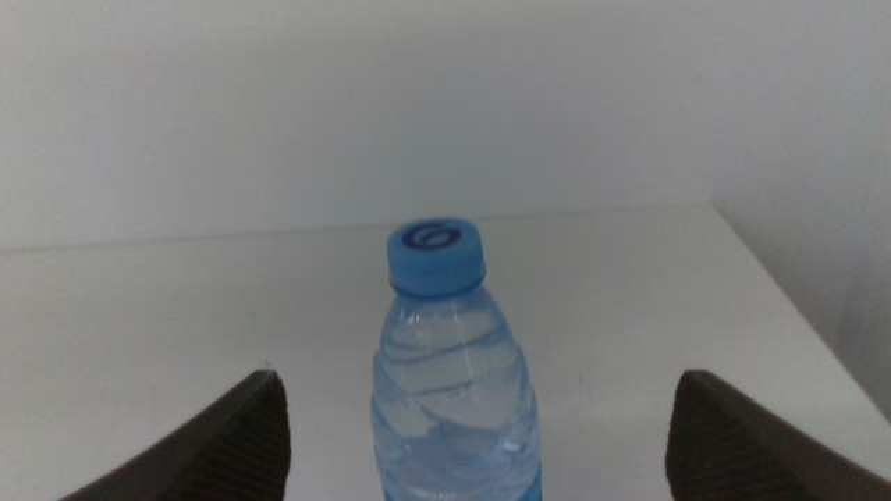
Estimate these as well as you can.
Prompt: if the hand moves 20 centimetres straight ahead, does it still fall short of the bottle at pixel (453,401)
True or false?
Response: False

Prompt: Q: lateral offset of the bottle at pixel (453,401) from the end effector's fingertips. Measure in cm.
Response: 0.4 centimetres to the left

